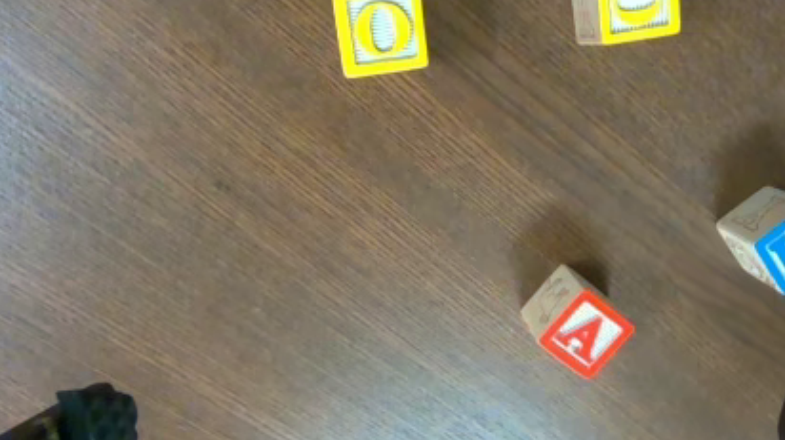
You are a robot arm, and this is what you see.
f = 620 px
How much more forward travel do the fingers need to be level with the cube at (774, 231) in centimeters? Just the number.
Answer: 14.8
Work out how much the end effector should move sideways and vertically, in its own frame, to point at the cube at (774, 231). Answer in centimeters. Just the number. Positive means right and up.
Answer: [13.7, -5.0]
